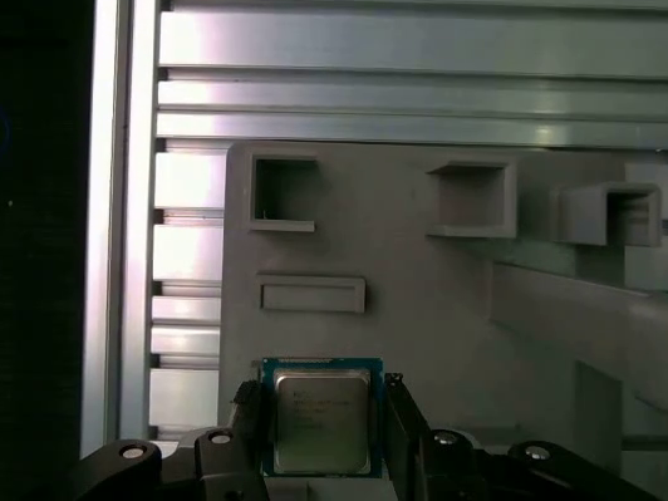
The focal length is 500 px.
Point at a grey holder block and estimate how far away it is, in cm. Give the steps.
Position in the image: (474, 192)
Opposite edges: (471, 237), (473, 160)
Apparent size = √((473 − 471)² + (237 − 160)²) = 77 px
Actual size ≈ 3.7 cm
Distance = focal length × actual size ÷ apparent size = 500 × 3.7 ÷ 77 = 24.0 cm
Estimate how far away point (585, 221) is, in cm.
23.8
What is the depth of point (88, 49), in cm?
113.4
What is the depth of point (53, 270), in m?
1.12
